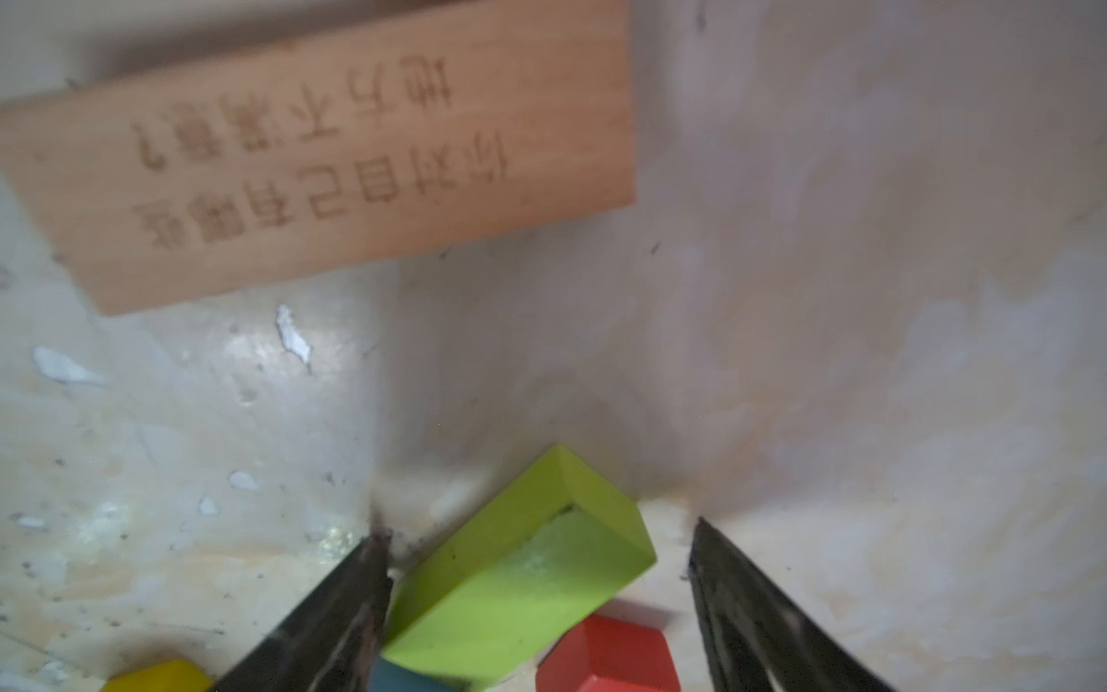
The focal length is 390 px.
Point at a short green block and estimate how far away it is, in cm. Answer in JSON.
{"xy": [555, 544], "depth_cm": 7.9}
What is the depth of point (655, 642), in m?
0.116
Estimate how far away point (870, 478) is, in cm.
10.3
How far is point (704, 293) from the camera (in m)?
0.077
